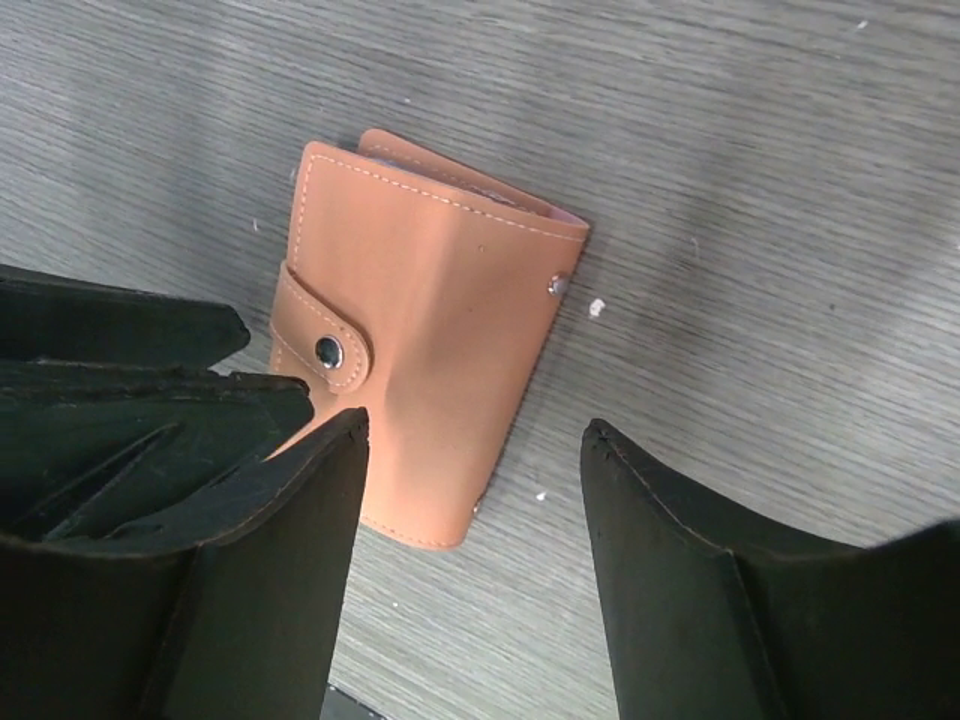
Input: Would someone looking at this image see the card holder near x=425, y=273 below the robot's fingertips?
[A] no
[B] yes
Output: A
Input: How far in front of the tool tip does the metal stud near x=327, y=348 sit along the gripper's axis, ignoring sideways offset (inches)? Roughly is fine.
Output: 1 inch
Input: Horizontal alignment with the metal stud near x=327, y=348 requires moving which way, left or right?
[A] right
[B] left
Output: B
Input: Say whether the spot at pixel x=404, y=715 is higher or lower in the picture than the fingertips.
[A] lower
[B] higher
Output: A
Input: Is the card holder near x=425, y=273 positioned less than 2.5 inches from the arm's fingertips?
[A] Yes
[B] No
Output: A
